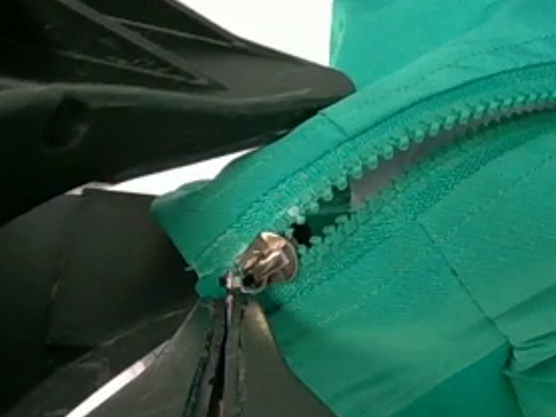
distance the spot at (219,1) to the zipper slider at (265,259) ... 26.5 centimeters.
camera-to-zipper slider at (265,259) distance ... 15.2 centimeters.
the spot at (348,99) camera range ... 16.0 centimeters.
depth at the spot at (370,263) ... 16.6 centimeters.
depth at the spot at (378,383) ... 18.7 centimeters.
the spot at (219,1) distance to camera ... 39.1 centimeters.
